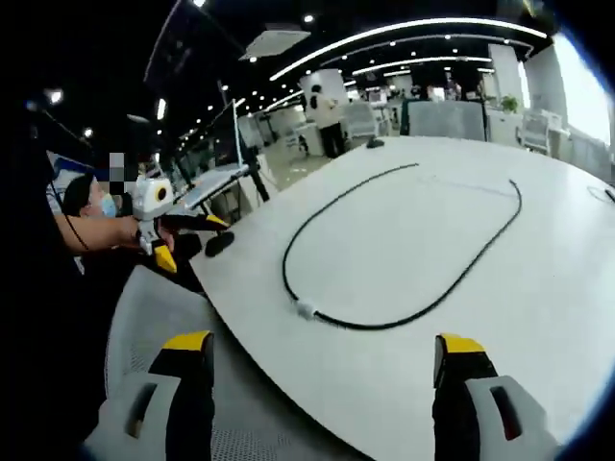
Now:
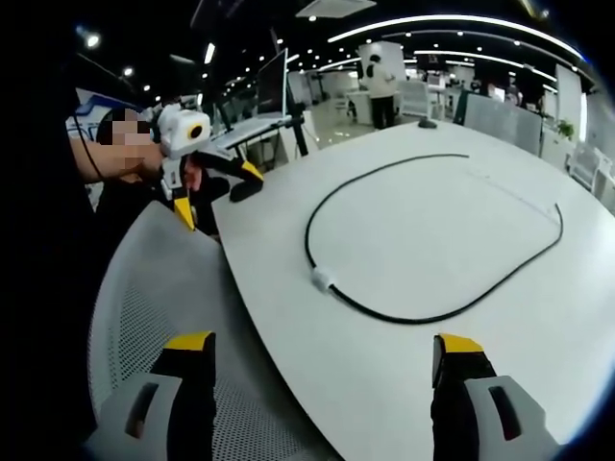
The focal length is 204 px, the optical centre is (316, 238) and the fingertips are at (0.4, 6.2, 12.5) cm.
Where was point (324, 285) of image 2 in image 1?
[310, 313]
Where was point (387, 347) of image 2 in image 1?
[374, 353]
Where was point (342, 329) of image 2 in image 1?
[330, 346]
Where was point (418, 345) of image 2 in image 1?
[404, 344]
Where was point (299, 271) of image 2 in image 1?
[283, 306]
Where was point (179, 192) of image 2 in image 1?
[158, 243]
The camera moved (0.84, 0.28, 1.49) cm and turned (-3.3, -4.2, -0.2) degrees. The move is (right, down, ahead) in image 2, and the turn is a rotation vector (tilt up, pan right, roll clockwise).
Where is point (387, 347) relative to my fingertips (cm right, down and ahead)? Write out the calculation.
In image 1: (374, 353)
Lens distortion: too large to triangulate
Estimated depth ≈ 18.3 cm
Right of the camera ≈ 7.5 cm
Down from the camera ≈ 11.4 cm
Offset = (right, down, depth) − fingertips = (7.5, 11.4, 18.3) − (0.4, 6.2, 12.5) = (7.1, 5.2, 5.8) cm
Would the fingertips close on that exact spot? no
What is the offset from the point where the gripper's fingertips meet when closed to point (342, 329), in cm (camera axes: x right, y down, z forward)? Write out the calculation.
In image 1: (330, 346)
Lens distortion: small
Without the rotation = (330, 346) rotated by (3.3, 4.2, 0.2) degrees = (344, 332)
Shift in y = 332 − 329 = 3 px, too small to triangulate
Estimated depth ≈ 21.1 cm
Right of the camera ≈ 2.9 cm
Down from the camera ≈ 10.2 cm
Offset = (right, down, depth) − fingertips = (2.9, 10.2, 21.1) − (0.4, 6.2, 12.5) = (2.5, 4.0, 8.6) cm
Would the fingertips close on that exact spot? no
